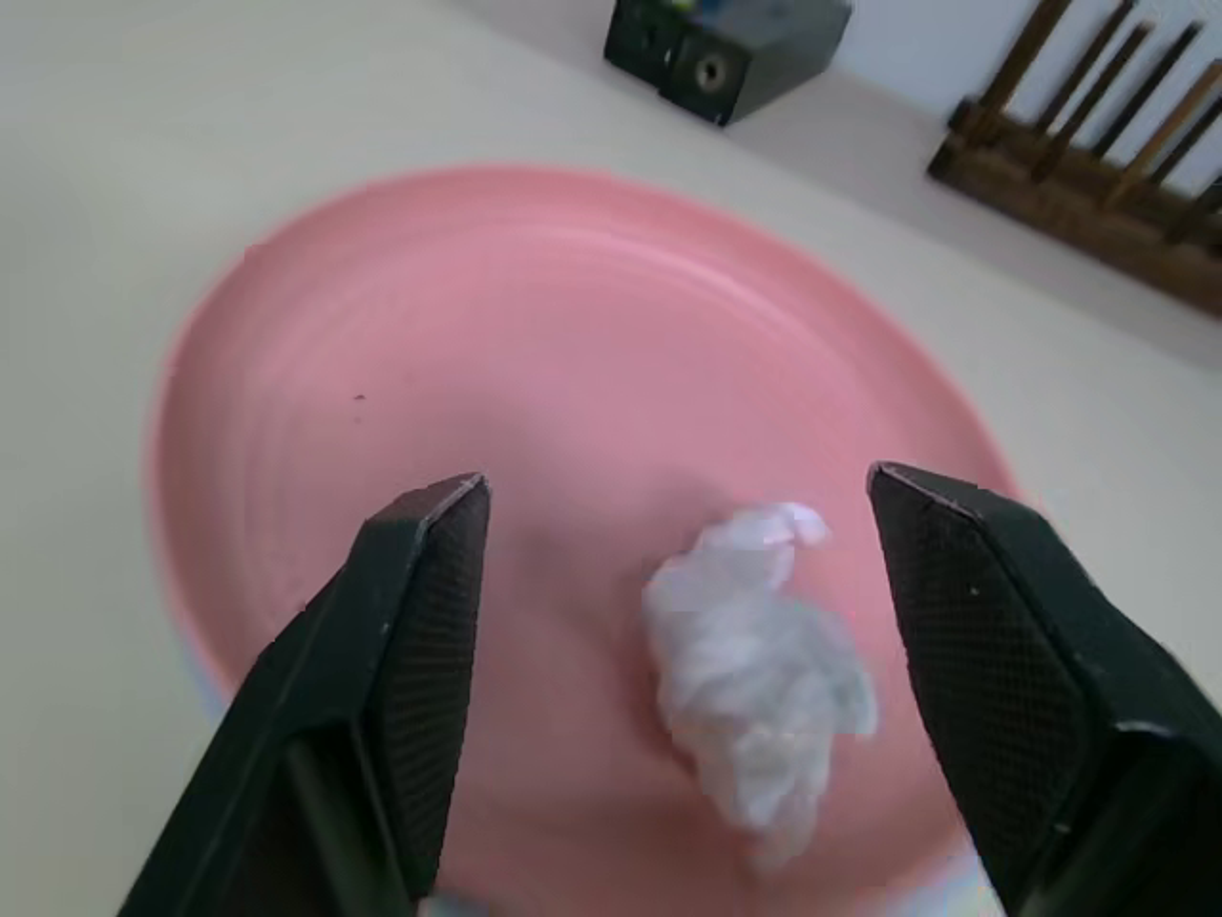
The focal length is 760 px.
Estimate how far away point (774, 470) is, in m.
0.205
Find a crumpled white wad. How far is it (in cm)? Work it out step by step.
Position in the image: (758, 681)
Edges: (714, 523), (809, 842)
Apparent size = √((809 - 714)² + (842 - 523)²) = 333 px
True size ≈ 6.9 cm
Depth = focal length × true size / apparent size = 760 × 6.9 / 333 = 15.7 cm
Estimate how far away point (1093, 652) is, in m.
0.061
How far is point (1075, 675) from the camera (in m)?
0.060
